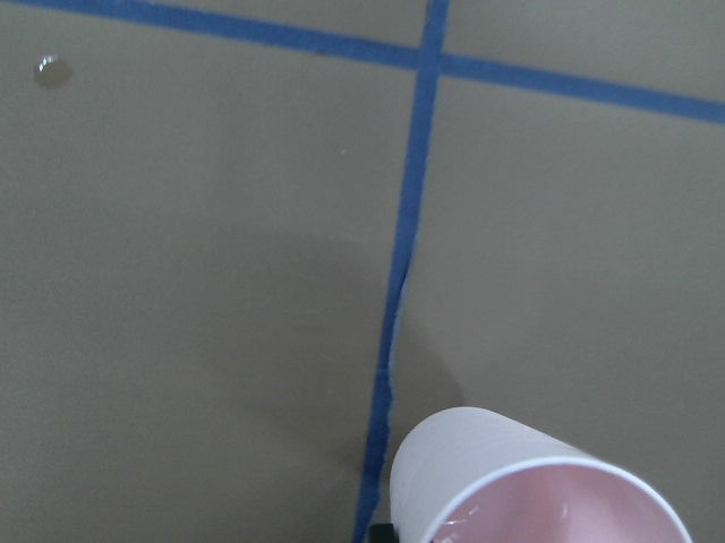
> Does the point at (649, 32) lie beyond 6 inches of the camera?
Yes
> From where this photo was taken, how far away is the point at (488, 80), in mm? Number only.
237
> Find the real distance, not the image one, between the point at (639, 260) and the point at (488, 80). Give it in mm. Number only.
108
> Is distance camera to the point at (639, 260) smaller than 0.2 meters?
No
